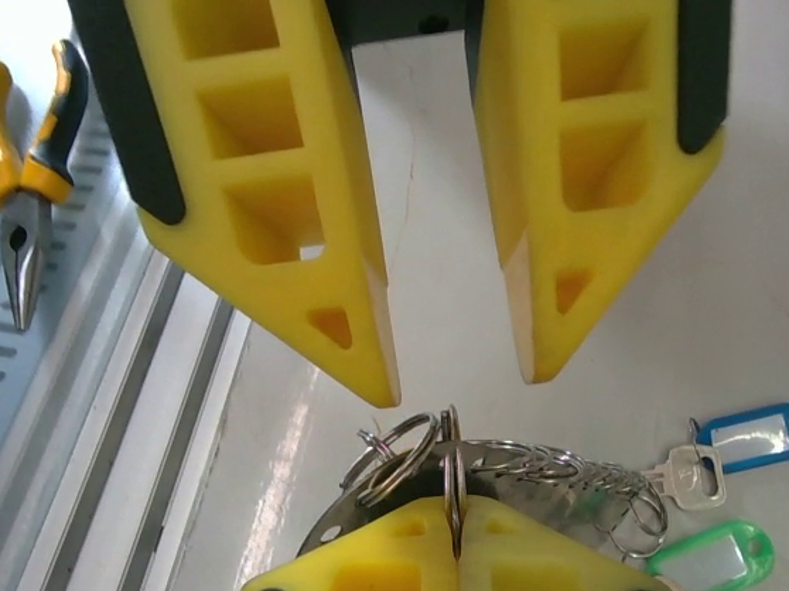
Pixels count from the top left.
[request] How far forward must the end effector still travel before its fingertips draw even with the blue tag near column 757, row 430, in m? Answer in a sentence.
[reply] Along where the gripper points, the separation between its tips and the blue tag near column 757, row 430 is 0.109 m.
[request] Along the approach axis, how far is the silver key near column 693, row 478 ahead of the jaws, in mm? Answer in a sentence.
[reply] Projected onto the approach axis, the distance from the fingertips to the silver key near column 693, row 478 comes to 98 mm.
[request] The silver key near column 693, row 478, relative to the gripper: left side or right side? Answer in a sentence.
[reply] Compared with the jaws, the silver key near column 693, row 478 is off to the right.
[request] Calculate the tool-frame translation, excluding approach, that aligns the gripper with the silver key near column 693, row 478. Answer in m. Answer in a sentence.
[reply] In gripper coordinates, pointing the fingers straight at the silver key near column 693, row 478 calls for a shift of 0.092 m to the right and 0.075 m down.
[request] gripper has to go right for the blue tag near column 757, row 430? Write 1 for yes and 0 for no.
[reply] 1
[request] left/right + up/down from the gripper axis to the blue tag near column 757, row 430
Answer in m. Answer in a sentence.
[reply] To line the gripper up with the blue tag near column 757, row 430 in its own frame, it should move 0.119 m to the right and 0.061 m down.
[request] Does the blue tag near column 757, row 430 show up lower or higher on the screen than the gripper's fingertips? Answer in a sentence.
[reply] The blue tag near column 757, row 430 is higher in the 2D image.
